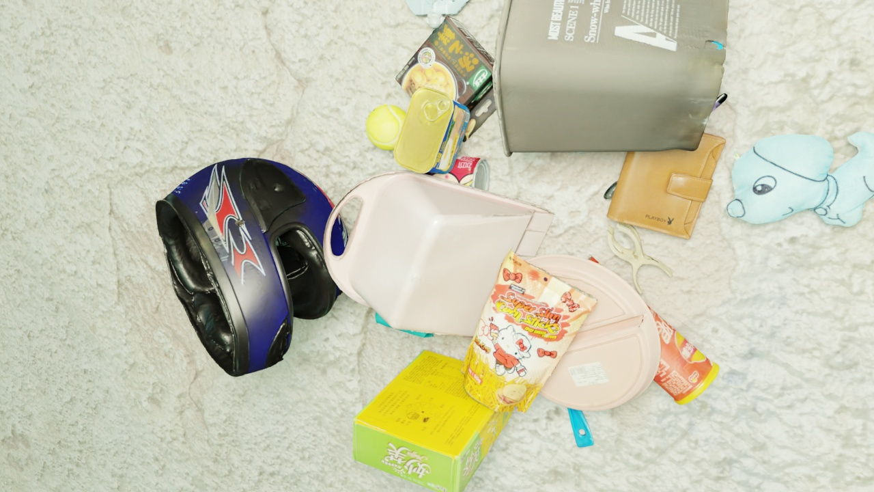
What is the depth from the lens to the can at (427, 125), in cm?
80.0
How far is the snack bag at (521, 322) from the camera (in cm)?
81.3
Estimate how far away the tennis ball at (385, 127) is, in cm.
89.6
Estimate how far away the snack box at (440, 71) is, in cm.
85.5
